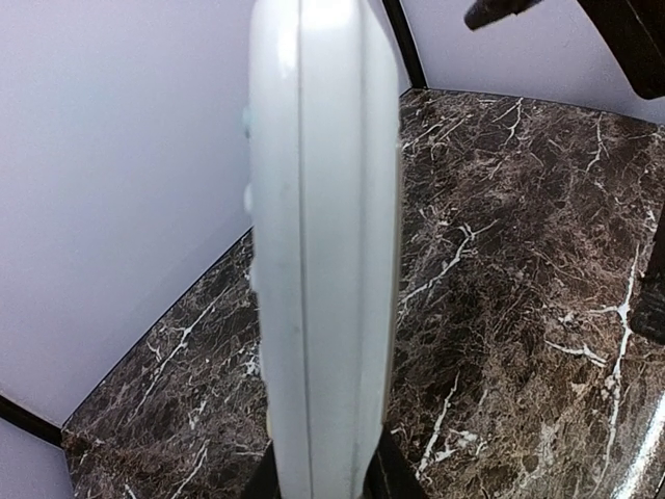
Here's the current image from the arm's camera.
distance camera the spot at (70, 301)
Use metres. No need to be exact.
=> About 0.51 metres
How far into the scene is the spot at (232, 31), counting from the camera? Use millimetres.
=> About 542 millimetres
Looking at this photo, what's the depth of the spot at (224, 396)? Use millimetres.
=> About 426 millimetres
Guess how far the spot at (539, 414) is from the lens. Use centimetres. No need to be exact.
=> About 27 centimetres
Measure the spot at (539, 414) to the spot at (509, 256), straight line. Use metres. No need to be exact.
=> About 0.20 metres
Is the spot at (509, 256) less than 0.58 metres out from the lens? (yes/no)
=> Yes
